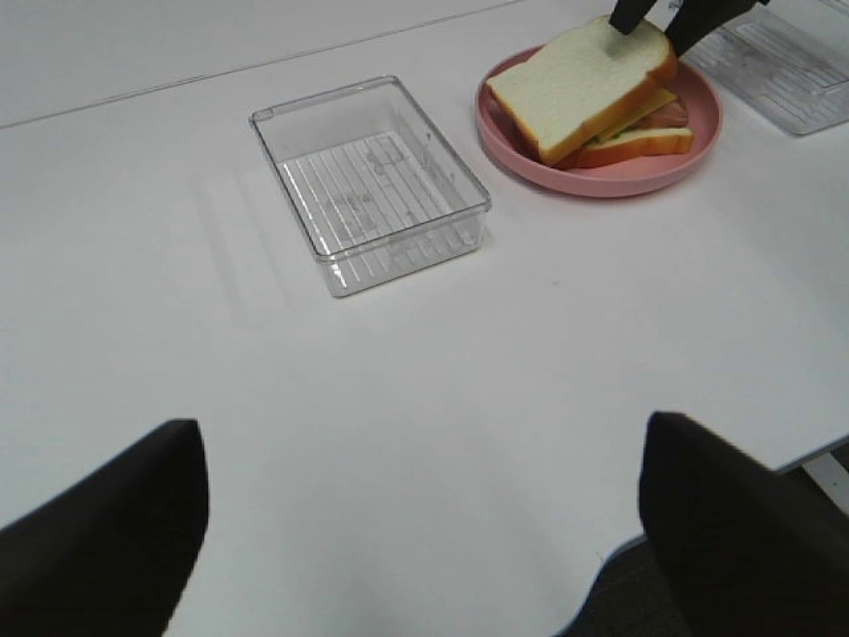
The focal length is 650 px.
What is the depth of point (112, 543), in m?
0.087
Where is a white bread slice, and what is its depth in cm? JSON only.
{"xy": [593, 73], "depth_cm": 54.6}
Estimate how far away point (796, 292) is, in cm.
46.6
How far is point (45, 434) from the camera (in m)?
0.411
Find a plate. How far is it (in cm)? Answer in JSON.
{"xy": [638, 175], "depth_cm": 54.8}
